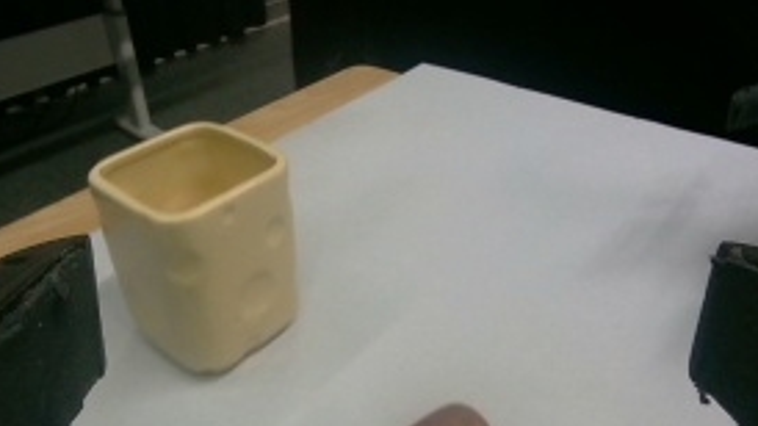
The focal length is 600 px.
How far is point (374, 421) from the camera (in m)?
0.314
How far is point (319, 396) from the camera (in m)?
0.328
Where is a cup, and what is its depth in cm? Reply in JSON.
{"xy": [186, 286], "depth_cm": 29.2}
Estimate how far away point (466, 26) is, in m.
0.915
